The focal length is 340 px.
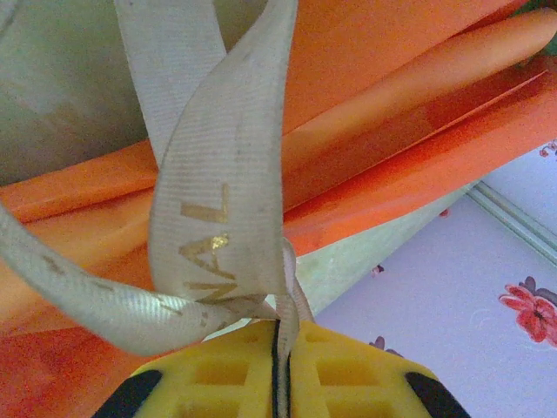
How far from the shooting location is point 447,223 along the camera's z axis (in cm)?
64.2

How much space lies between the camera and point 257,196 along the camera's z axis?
2.61 inches

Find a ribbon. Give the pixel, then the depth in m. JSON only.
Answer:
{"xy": [218, 218], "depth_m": 0.070}

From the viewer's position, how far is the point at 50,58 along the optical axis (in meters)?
0.084

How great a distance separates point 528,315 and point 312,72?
633 mm

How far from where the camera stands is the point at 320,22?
0.106 meters

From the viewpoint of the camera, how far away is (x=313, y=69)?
0.104 metres

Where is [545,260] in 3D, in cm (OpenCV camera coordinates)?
(45.7, 8.9, 58.0)

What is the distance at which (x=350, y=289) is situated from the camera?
2.025 feet

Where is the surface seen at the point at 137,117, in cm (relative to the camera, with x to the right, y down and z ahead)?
(-4.5, -3.0, 11.0)

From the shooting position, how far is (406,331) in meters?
0.570

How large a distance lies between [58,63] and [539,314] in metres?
0.695

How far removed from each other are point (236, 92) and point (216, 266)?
0.118ft

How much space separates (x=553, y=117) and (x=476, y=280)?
1.658ft

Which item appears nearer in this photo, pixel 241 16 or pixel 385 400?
pixel 385 400

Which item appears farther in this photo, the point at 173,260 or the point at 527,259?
the point at 527,259

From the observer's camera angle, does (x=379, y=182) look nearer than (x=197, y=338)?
No

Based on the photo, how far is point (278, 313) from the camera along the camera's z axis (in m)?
0.074

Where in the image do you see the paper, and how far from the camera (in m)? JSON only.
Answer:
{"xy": [392, 104], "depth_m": 0.124}
